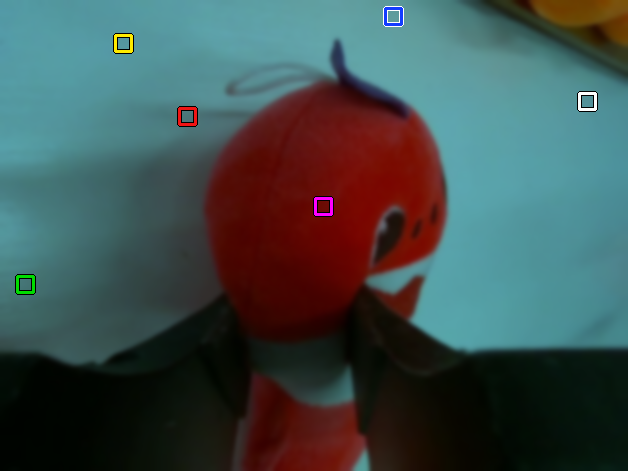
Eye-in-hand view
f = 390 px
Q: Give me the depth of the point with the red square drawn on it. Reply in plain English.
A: The photo places the point with the red square drawn on it at a depth of 172 mm.
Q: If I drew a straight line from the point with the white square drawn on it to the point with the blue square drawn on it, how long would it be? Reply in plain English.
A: The straight-line distance between the point with the white square drawn on it and the point with the blue square drawn on it is 250 mm.
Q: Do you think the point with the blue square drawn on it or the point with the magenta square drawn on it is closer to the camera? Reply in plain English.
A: Comparing the point with the blue square drawn on it and the point with the magenta square drawn on it, the smaller distance from the camera belongs to the point with the magenta square drawn on it.
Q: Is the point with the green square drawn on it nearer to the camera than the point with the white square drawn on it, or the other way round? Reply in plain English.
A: When the point with the white square drawn on it and the point with the green square drawn on it are compared by distance to the camera, the closer is the point with the green square drawn on it.
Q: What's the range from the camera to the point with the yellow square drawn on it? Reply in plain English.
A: The camera is separated from the point with the yellow square drawn on it by 156 mm.
